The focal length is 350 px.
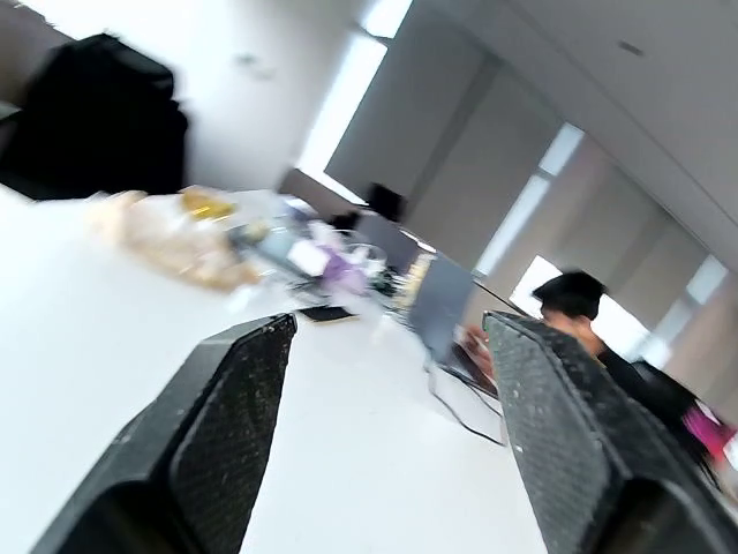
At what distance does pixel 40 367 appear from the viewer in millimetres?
242

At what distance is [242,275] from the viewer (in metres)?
0.578

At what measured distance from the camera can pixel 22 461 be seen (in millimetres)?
188

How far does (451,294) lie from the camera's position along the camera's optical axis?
86.8 centimetres

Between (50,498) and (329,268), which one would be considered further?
(329,268)

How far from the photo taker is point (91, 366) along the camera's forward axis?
268 millimetres

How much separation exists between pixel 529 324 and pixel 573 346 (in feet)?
0.040

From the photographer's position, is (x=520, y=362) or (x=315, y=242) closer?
(x=520, y=362)

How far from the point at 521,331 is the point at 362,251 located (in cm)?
124.2

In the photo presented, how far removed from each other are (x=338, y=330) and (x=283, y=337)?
0.569 metres

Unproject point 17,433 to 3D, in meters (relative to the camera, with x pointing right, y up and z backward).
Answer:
(-0.208, -0.077, -0.198)

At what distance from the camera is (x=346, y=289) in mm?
975

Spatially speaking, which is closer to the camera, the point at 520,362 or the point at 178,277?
the point at 520,362

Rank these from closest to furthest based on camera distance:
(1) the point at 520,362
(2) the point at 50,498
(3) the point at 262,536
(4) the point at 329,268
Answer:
(1) the point at 520,362 → (2) the point at 50,498 → (3) the point at 262,536 → (4) the point at 329,268

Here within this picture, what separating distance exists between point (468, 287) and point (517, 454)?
0.744 meters

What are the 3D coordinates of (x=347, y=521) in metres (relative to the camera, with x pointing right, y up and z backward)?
(-0.027, -0.183, -0.291)

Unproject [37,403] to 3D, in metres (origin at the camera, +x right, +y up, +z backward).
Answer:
(-0.217, -0.066, -0.220)

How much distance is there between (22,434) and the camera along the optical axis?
19.9 cm

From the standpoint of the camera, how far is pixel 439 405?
634 millimetres

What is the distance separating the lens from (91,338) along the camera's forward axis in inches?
11.51

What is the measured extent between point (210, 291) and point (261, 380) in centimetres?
46.1

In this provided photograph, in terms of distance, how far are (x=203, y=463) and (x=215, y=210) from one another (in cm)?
78.8

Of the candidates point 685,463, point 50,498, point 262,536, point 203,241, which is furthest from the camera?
point 203,241
